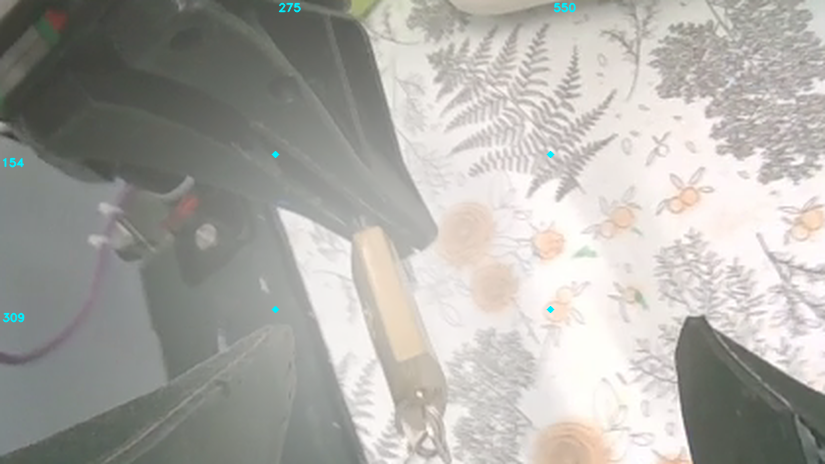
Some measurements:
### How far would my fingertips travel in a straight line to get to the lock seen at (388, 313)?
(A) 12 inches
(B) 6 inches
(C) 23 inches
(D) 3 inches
D

